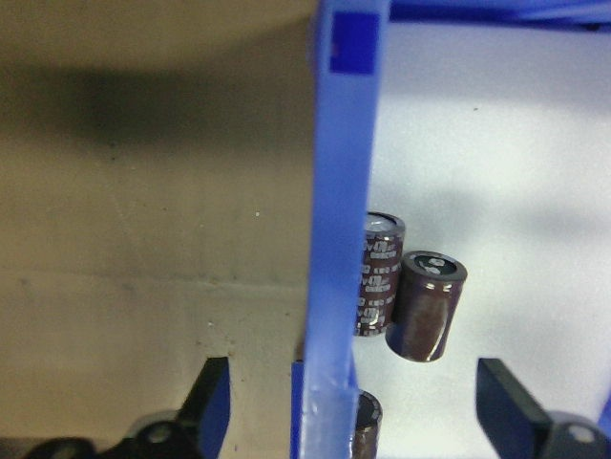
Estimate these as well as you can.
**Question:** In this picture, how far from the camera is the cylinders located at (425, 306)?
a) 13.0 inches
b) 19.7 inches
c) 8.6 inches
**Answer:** c

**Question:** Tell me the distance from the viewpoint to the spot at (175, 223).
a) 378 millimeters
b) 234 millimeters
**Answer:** b

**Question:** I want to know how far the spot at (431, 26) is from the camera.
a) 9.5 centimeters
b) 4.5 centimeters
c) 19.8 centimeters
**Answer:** c

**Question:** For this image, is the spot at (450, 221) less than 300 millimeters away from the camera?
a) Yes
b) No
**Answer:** a

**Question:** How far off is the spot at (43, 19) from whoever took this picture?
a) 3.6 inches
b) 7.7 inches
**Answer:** b

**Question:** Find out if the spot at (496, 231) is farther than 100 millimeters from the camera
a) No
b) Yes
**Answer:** b

